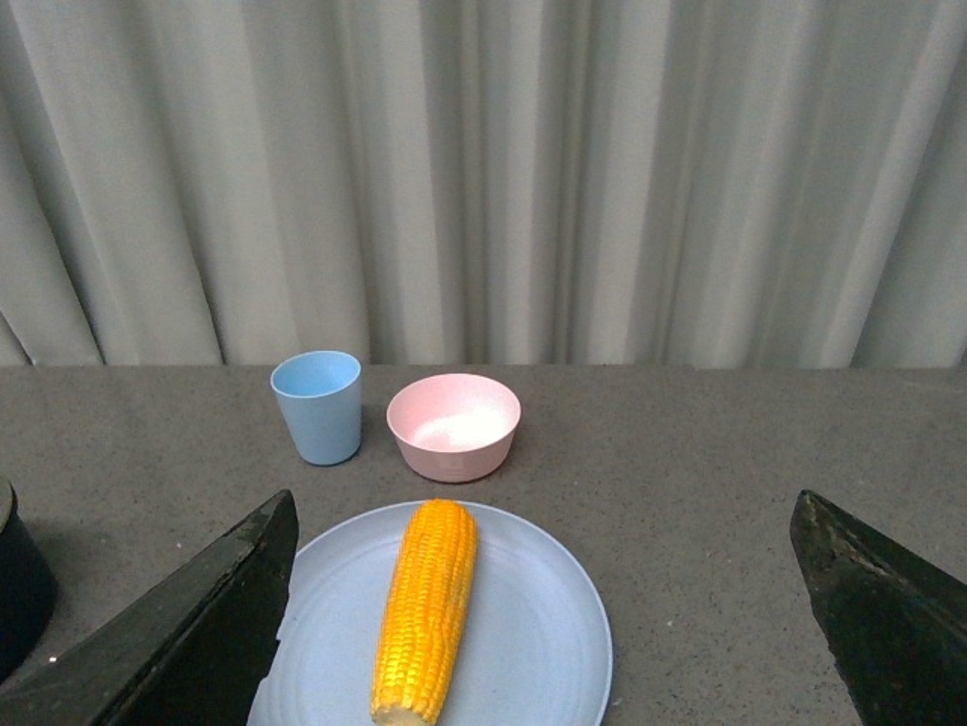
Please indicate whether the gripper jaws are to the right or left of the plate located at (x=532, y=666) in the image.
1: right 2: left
2
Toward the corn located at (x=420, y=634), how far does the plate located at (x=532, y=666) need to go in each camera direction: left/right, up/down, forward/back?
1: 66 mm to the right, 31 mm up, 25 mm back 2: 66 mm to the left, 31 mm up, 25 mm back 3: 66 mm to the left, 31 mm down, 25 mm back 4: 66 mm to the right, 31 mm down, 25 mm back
2
